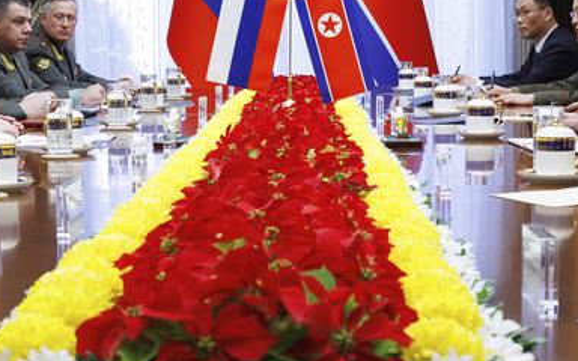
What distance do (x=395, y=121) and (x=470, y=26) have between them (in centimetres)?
631

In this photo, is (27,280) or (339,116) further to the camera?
(339,116)

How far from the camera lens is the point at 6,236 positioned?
91.5 inches

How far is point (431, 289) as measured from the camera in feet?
4.45

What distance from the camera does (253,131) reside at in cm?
305

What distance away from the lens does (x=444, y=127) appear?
4880 mm

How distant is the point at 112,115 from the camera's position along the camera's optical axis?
517cm

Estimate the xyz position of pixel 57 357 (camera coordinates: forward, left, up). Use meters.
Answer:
(1.23, 0.21, -0.16)

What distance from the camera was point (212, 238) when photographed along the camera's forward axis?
1.42m

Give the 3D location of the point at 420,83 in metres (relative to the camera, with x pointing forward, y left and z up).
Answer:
(7.26, -0.70, 0.51)

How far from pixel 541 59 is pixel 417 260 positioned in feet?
21.9

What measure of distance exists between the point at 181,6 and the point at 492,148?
1170mm

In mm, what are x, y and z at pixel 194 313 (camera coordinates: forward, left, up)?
(1163, 80, -113)

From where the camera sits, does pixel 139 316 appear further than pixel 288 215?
No

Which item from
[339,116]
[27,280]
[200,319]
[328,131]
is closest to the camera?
[200,319]

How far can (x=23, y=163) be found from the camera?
3643 mm

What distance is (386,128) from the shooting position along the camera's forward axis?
425cm

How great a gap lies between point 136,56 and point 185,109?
4398 millimetres

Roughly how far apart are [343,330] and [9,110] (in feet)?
15.7

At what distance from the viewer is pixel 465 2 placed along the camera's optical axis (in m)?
10.2

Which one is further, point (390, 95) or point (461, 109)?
point (461, 109)

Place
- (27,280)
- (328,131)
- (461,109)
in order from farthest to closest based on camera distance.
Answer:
1. (461,109)
2. (328,131)
3. (27,280)

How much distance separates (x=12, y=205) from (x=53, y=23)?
19.1ft
